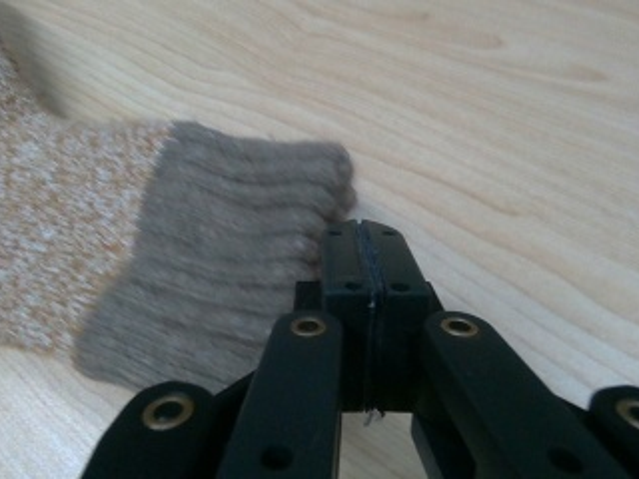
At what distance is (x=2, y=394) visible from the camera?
0.142 m

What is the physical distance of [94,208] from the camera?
14.6 centimetres

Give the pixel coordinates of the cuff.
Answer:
(222, 230)

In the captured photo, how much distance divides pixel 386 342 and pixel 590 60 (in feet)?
0.678

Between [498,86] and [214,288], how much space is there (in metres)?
0.165

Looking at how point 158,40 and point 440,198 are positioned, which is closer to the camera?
point 440,198

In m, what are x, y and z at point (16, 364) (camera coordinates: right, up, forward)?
(-0.103, -0.043, 0.146)

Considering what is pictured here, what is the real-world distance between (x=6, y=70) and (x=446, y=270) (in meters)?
0.202

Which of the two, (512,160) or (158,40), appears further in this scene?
(158,40)

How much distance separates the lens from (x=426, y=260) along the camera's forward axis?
0.521ft

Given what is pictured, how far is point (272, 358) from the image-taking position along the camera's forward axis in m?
0.063

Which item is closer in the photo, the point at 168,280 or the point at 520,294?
the point at 168,280

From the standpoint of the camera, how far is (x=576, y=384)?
0.440ft

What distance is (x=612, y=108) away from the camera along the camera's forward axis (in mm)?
192

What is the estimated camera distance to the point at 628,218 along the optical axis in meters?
0.163

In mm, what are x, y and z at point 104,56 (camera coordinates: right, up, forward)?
(-116, 99, 233)

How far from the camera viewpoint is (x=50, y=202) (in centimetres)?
15.5

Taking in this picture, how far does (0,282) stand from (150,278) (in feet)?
0.193
